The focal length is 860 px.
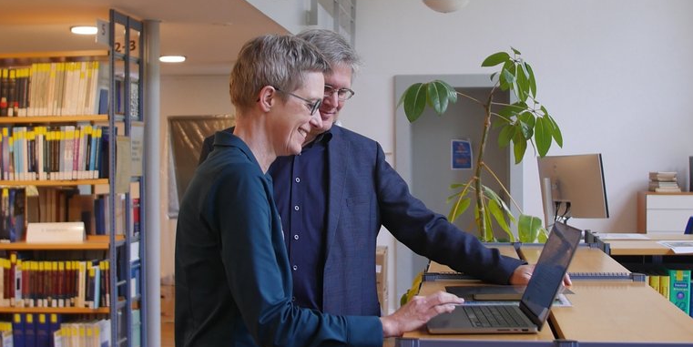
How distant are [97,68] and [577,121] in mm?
4530

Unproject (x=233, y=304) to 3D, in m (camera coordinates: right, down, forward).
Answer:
(-0.21, 0.24, 1.58)

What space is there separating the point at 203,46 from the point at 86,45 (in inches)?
35.7

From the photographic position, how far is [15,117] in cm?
470

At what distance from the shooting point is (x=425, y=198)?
27.2 ft

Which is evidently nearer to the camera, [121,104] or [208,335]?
[208,335]

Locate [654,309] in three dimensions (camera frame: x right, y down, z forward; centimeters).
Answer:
(63, 28, 177)

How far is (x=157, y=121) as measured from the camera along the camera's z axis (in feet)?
17.1

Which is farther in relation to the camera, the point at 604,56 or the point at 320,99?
the point at 604,56

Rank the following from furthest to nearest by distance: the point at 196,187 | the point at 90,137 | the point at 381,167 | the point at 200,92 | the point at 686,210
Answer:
the point at 200,92, the point at 686,210, the point at 90,137, the point at 381,167, the point at 196,187

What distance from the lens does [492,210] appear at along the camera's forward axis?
4468 millimetres

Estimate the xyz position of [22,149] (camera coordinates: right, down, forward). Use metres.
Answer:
(-1.78, -0.13, 4.68)

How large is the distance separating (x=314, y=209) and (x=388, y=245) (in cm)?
572

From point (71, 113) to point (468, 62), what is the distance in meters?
4.05

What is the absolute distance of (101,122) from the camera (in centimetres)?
474

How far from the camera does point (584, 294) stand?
6.41 ft

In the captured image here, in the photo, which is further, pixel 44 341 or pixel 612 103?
pixel 612 103

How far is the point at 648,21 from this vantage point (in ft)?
24.7

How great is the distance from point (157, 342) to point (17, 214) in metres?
1.12

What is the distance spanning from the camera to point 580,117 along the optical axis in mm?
7613

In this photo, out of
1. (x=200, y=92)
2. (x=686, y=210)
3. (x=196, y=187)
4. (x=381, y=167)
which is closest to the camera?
(x=196, y=187)

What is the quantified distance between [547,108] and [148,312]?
4.18 meters

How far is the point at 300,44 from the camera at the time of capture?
1.67 m
